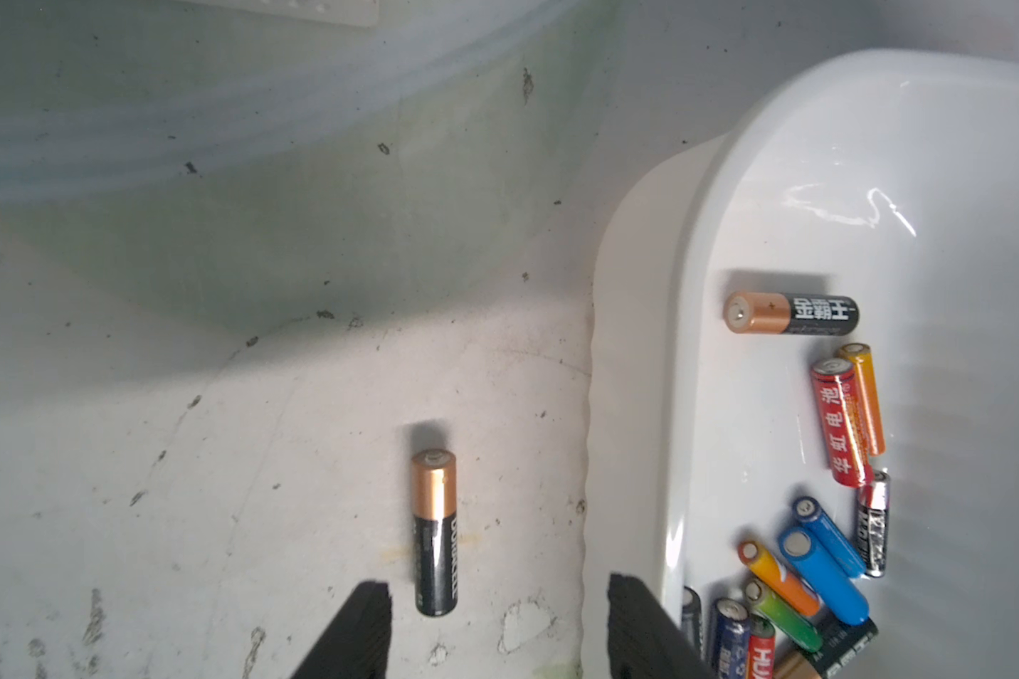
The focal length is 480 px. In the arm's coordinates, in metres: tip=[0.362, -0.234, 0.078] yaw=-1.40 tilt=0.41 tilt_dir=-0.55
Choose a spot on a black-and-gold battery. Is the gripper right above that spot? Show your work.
Black-and-gold battery: at (436, 535)
Where the gripper would land: (448, 456)
Offset right in the image ~ -0.005 m
Offset up in the image ~ -0.022 m
Image right, in the arm's axes = (cos(yaw), sin(yaw)) = (cos(-1.40), sin(-1.40)) = (0.170, -0.985)
Image up, in the arm's axes = (-sin(yaw), cos(yaw)) = (0.985, 0.170)
Move = offset right * image right + offset up * image up = -0.005 * (0.170, -0.985) + (-0.022) * (0.985, 0.170) = (-0.023, 0.001) m
New position = tip + move = (0.362, -0.234) + (-0.023, 0.001) = (0.339, -0.233) m
Length of the move = sqrt((-0.023)**2 + 0.001**2) = 0.023 m
Lined up (within 0.02 m)? 0.023 >= 0.02, so no
